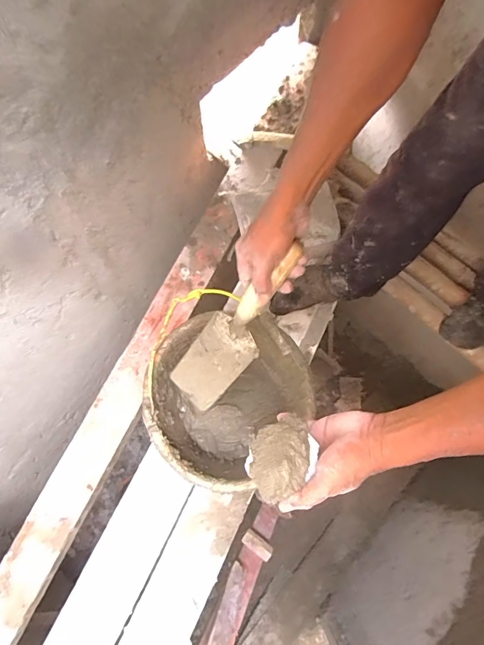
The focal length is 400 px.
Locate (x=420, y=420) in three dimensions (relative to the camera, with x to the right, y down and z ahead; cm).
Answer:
(17.4, 9.6, 39.6)

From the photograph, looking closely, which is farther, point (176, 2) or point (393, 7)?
point (176, 2)

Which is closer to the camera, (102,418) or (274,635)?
(102,418)

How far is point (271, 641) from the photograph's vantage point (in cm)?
198.6

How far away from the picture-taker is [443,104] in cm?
44.9

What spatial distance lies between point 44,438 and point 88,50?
123.9cm

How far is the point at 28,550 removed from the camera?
77.0cm

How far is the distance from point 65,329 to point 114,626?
65.5 cm

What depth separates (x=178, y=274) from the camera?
91.3 centimetres

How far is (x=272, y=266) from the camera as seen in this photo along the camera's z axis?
0.49 metres

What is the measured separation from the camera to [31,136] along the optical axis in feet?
1.93

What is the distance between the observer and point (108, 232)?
3.006ft

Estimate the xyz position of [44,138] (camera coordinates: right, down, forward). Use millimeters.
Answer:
(-298, -276, 609)

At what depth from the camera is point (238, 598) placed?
4.041 feet

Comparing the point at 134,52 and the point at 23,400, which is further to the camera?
the point at 23,400

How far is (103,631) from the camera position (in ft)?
2.30

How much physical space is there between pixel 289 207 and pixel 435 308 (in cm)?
63.6

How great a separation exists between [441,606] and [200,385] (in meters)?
1.43

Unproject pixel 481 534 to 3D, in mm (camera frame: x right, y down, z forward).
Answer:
(908, 803, 1534)

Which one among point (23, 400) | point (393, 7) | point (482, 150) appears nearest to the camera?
point (393, 7)

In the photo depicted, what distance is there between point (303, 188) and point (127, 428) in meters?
0.63

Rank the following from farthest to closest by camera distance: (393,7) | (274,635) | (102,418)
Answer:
1. (274,635)
2. (102,418)
3. (393,7)

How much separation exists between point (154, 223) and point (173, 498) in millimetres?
661
